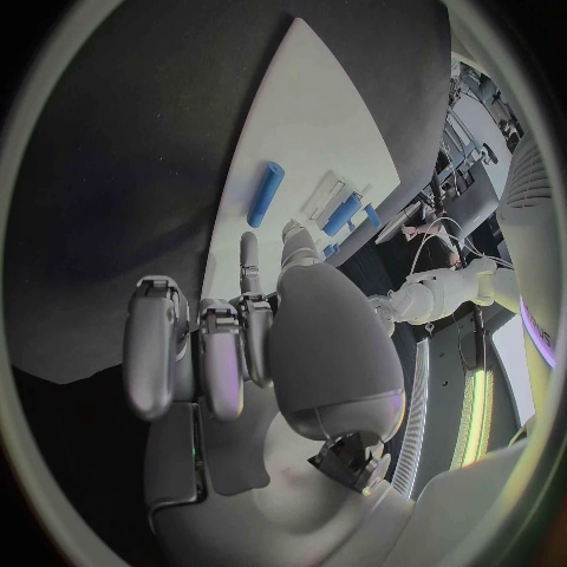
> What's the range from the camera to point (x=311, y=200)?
roughly 0.18 meters
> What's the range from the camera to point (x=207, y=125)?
roughly 0.07 meters
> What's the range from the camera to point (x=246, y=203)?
roughly 0.13 meters
